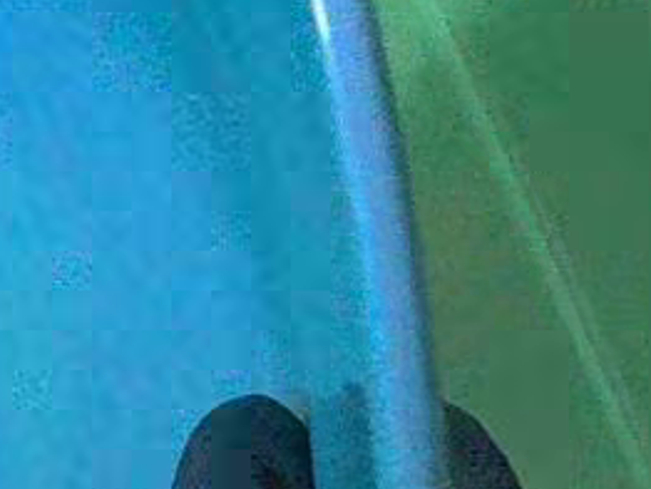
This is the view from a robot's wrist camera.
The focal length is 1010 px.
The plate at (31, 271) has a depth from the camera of 6.2 in.
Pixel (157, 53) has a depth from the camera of 4.6 in.
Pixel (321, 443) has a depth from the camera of 3.6 in.
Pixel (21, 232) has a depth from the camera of 6.2 in.
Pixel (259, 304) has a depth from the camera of 4.2 in.
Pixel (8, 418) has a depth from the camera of 6.8 in.
